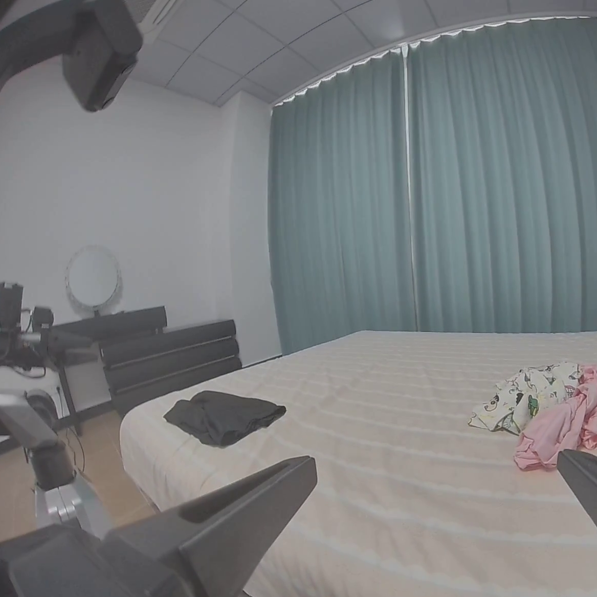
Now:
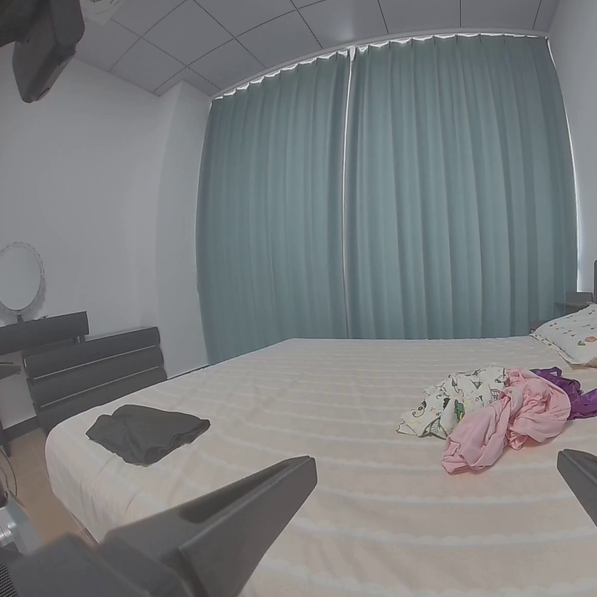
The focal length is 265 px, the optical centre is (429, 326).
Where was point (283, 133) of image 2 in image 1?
[345, 135]
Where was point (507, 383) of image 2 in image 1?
[581, 380]
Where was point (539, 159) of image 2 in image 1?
out of view
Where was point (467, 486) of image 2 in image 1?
[539, 483]
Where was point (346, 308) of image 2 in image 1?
[414, 301]
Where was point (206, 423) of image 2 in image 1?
[282, 409]
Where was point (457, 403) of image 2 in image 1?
[530, 398]
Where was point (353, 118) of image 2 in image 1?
[412, 115]
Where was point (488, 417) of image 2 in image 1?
[563, 414]
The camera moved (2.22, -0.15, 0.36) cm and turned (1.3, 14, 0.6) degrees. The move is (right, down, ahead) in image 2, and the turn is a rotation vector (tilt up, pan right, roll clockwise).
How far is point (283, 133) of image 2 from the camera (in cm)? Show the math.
In image 1: (345, 135)
Lens distortion: too large to triangulate
Depth by eye ≈ 179.4 cm
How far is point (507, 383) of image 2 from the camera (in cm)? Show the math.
In image 1: (581, 380)
Lens distortion: too large to triangulate
Depth by eye ≈ 66.7 cm
